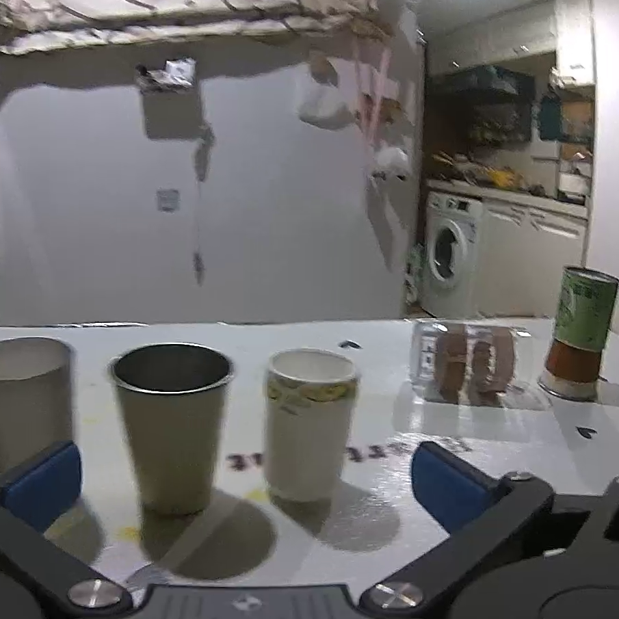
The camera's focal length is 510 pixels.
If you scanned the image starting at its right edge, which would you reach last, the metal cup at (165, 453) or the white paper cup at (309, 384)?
the metal cup

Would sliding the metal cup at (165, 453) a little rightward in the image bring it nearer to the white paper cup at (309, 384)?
yes

